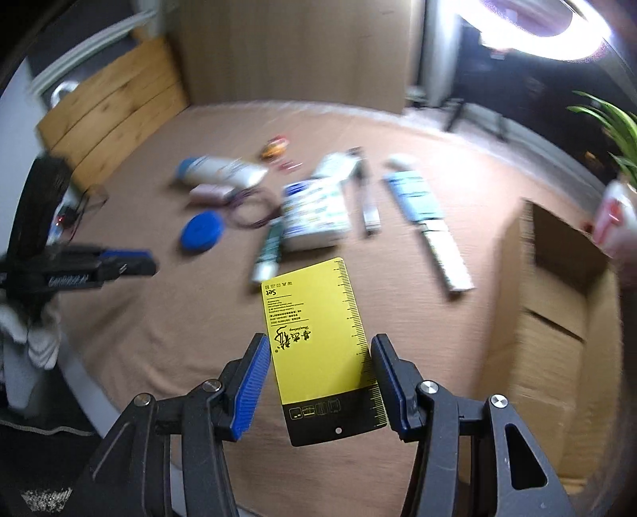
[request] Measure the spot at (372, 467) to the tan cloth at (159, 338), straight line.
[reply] 23.3 centimetres
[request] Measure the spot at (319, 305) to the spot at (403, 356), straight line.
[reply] 10.7 centimetres
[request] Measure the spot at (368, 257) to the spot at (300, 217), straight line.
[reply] 7.5 centimetres
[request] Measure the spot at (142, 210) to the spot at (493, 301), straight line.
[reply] 48.2 centimetres
